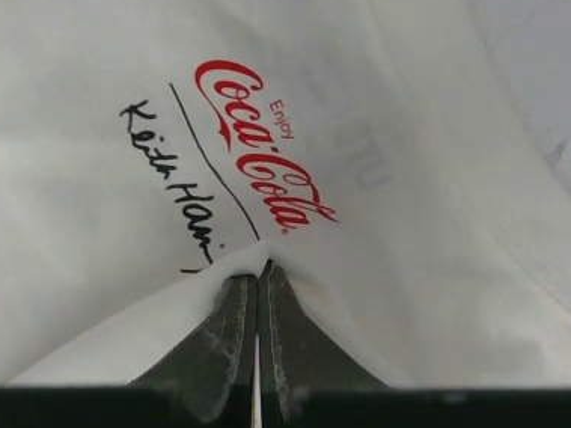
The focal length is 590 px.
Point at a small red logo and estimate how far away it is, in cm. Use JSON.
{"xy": [288, 189], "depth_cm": 18.8}
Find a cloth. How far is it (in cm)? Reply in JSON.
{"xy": [113, 71], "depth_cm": 18.5}
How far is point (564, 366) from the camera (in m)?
0.187
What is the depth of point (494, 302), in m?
0.187
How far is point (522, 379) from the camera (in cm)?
19.2
